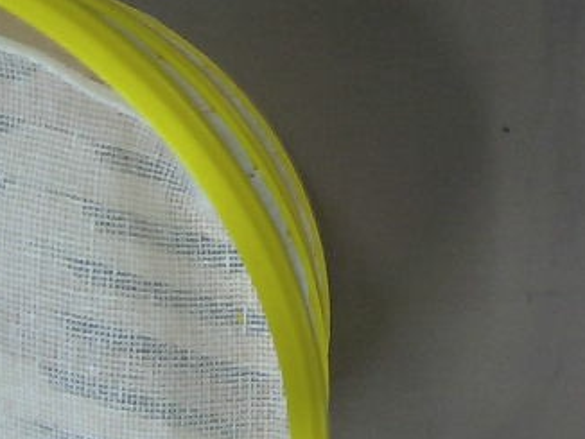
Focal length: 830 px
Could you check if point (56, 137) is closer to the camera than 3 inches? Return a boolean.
False

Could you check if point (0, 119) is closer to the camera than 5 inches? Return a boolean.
False

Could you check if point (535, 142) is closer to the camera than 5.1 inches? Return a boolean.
False

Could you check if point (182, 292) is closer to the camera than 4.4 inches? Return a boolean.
False

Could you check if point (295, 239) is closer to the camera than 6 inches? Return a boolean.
False

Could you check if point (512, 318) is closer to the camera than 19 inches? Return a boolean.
True

